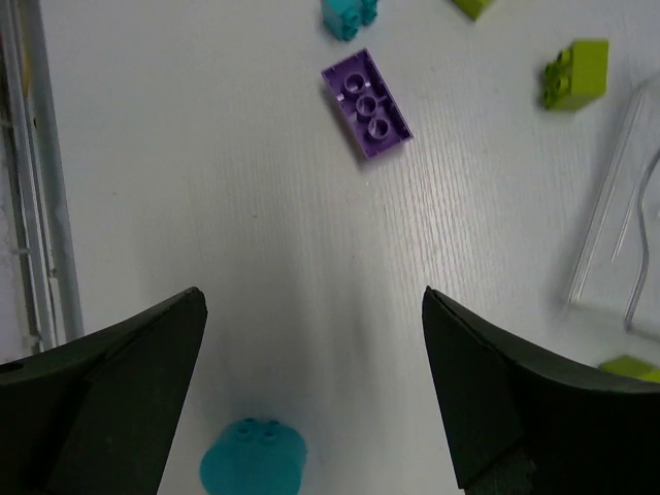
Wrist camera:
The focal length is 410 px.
Operator: If the lime green brick at (575, 77) were exchanged with the purple brick at (374, 119), would the lime green brick at (575, 77) have to travel rightward in the camera's view?
1) yes
2) no
Robot: 2)
Operator: To bring the cyan-blue two-by-four studded brick at (344, 15) toward the lime green brick at (575, 77), should the gripper drag it leftward in the image?
1) yes
2) no
Robot: 2)
